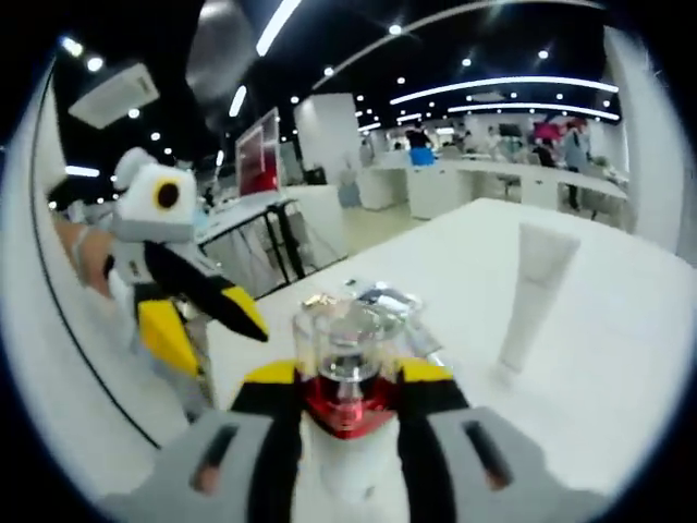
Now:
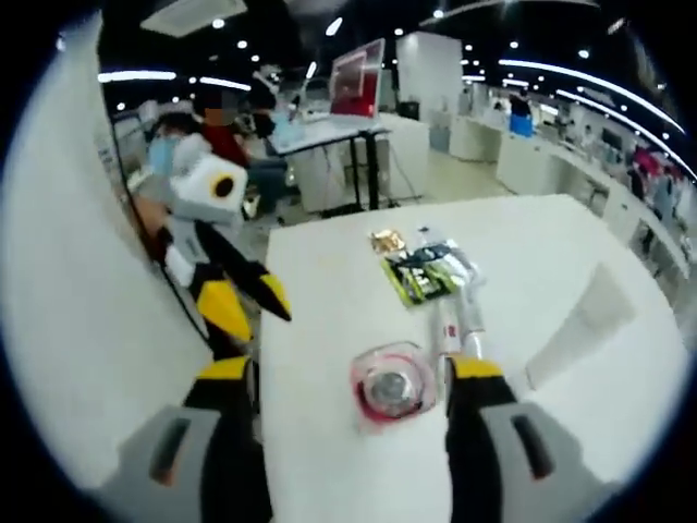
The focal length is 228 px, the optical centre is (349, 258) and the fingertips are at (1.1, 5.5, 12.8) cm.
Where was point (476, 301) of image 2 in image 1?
[423, 325]
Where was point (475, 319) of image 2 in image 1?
[428, 341]
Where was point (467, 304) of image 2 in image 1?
[416, 331]
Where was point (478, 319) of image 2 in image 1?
[432, 340]
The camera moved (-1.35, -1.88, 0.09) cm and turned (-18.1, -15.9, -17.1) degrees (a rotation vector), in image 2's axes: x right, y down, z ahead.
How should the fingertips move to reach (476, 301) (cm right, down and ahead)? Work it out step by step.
Same point in image 1: (423, 325)
Lens distortion: noticeable, but triangulation still works here
Corrected for the turn = (423, 325) rotated by (18.1, 15.9, 17.1) degrees = (479, 285)
Shift in y = 285 - 301 = -16 px
Pixels from centre = 285 - 258 = 27 px
Depth = (focal length × move down - pixels from centre × move ahead) / shift = (228 × (-1.88) - 27 × 0.09) / (-16) = (-428.64 - 2.43) / (-16) = -431.07 / (-16) = 26.9 cm
Right of the camera ≈ 17.0 cm
Down from the camera ≈ 5.7 cm
From the fingertips = (right, down, depth) - fingertips = (17.0, 5.7, 26.9) - (1.1, 5.5, 12.8) = (15.9, 0.2, 14.1) cm
Is that point where the fingertips would close? no
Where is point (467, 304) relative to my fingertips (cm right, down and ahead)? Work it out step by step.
Same point in image 1: (416, 331)
Lens distortion: noticeable, but triangulation still works here
Corrected for the turn = (416, 331) rotated by (18.1, 15.9, 17.1) degrees = (469, 288)
Shift in y = 288 - 304 = -16 px
Pixels from centre = 288 - 258 = 30 px
Depth = (focal length × move down - pixels from centre × move ahead) / shift = (228 × (-1.88) - 30 × 0.09) / (-16) = (-428.64 - 2.7) / (-16) = -431.34 / (-16) = 27.0 cm
Right of the camera ≈ 15.7 cm
Down from the camera ≈ 6.1 cm
From the fingertips = (right, down, depth) - fingertips = (15.7, 6.1, 27.0) - (1.1, 5.5, 12.8) = (14.6, 0.6, 14.2) cm
Is that point where the fingertips would close? no
